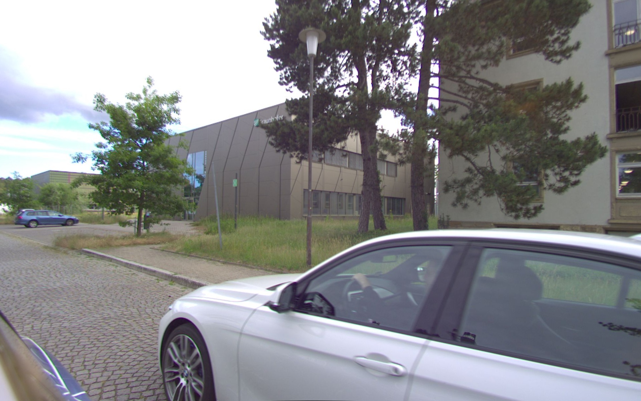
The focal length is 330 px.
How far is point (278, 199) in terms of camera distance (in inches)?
1075

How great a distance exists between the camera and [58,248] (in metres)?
13.8

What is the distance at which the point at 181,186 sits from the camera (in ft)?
52.8

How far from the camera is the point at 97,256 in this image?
11.0 metres

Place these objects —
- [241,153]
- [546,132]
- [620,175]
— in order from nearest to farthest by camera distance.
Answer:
[546,132], [620,175], [241,153]

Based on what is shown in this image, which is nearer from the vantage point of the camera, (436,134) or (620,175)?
(436,134)

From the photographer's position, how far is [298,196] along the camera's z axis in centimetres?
2688

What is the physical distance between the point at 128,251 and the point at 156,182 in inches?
257

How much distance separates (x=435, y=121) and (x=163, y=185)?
1136 centimetres

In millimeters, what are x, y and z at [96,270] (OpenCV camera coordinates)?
(-5676, 1796, 8646)

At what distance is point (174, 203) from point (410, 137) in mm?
11637

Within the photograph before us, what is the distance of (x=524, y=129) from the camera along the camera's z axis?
9505 mm

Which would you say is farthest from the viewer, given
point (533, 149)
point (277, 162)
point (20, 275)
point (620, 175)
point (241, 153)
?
point (241, 153)

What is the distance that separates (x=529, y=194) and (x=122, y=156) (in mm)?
14958

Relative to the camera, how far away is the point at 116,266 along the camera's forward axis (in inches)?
369

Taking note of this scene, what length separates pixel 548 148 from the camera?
1080cm

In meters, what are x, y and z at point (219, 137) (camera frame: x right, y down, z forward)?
(-9.67, -6.03, 33.46)

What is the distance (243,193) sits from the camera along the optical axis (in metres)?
30.2

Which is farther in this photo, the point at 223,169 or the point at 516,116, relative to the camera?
the point at 223,169

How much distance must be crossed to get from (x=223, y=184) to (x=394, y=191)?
19.7m

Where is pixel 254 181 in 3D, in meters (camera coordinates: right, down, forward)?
(-5.40, -1.48, 29.27)

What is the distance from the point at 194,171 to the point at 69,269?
24.9 feet

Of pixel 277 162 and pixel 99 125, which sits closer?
pixel 99 125
